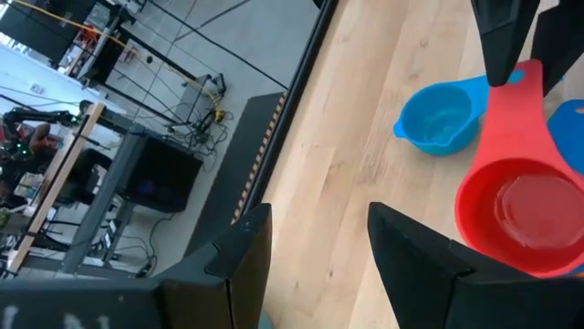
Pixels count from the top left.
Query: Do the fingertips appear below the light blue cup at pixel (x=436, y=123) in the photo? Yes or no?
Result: yes
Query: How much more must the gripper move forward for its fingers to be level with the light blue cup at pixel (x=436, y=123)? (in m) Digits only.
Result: 0.229
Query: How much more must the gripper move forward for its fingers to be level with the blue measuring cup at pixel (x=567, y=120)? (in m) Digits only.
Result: 0.115
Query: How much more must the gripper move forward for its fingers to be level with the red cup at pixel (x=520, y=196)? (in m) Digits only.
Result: 0.083
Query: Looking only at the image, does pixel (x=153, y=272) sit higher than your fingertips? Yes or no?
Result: no
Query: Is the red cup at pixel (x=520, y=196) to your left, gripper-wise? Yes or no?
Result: no
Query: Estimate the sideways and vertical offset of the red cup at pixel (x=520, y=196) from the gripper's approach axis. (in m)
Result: right 0.143, down 0.031
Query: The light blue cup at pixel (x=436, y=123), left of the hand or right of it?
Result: right
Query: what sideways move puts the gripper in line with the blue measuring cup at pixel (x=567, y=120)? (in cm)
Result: right 18.7
